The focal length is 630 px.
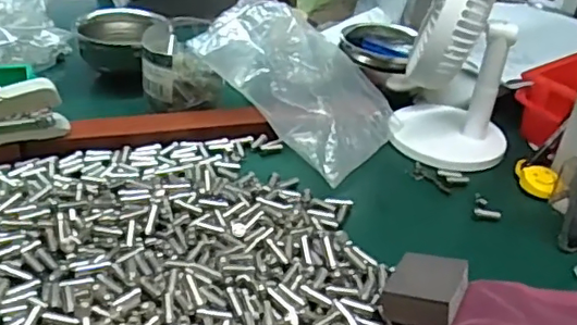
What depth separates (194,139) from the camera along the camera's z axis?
0.679 meters

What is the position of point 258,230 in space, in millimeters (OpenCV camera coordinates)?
(-27, 60, 555)

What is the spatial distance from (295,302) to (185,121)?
1.007ft

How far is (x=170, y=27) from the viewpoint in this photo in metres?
0.778

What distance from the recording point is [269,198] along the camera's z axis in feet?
1.944

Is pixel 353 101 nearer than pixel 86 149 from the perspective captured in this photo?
No

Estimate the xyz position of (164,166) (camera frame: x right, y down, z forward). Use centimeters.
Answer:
(-12.4, 0.4, 62.8)

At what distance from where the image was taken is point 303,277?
0.496 metres

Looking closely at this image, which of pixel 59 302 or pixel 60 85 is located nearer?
pixel 59 302

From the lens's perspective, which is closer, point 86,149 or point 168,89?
point 86,149

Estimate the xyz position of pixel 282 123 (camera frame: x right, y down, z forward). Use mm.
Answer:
(-7, -43, 681)

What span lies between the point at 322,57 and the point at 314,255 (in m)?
0.264

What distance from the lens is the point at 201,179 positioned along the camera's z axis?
0.611m

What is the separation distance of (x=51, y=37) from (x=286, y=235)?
1.324 ft

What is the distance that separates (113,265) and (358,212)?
389 millimetres

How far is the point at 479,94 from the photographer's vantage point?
70.7cm

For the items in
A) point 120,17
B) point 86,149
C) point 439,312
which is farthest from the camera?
point 120,17

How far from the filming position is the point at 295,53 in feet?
2.266

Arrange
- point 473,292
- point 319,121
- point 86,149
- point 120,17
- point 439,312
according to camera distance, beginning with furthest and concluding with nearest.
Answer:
1. point 120,17
2. point 319,121
3. point 86,149
4. point 473,292
5. point 439,312

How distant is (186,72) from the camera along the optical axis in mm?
701

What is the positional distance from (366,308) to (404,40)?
440 mm

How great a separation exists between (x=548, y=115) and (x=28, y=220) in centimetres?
55.2

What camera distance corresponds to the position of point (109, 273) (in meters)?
0.482
